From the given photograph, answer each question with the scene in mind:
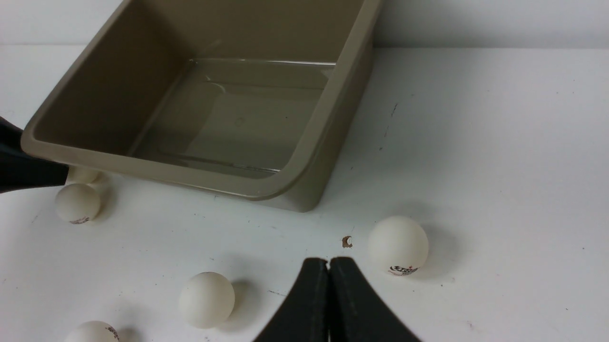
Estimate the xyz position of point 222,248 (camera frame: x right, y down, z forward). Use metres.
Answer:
(-0.077, 0.060, 0.367)

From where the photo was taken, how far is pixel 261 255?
34.9cm

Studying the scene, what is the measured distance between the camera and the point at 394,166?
0.353 m

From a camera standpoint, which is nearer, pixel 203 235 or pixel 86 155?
pixel 86 155

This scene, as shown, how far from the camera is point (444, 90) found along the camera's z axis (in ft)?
1.242

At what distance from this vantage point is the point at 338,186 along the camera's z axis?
0.360 m

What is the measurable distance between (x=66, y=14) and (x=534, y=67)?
60.4 centimetres

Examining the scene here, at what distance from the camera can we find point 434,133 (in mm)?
357

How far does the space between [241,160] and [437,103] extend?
188 mm

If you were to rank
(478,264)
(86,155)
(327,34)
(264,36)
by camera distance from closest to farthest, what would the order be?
(478,264) < (86,155) < (327,34) < (264,36)

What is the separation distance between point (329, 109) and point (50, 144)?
25.8cm

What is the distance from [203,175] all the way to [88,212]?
19.8cm

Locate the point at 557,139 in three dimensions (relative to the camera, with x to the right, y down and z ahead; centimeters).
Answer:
(17.9, -2.9, 31.8)

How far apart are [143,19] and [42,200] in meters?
0.233

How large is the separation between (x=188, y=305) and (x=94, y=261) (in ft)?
0.509

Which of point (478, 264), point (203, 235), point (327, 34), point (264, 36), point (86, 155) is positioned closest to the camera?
point (478, 264)

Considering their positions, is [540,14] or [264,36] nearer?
[540,14]

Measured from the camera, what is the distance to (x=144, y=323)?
0.355 m

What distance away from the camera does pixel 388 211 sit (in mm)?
332

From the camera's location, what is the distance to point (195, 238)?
0.384 m

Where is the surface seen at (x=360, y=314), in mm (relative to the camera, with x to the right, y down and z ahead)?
(9, 27, 85)

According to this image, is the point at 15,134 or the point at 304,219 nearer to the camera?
the point at 304,219

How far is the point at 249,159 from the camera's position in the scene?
1.356ft
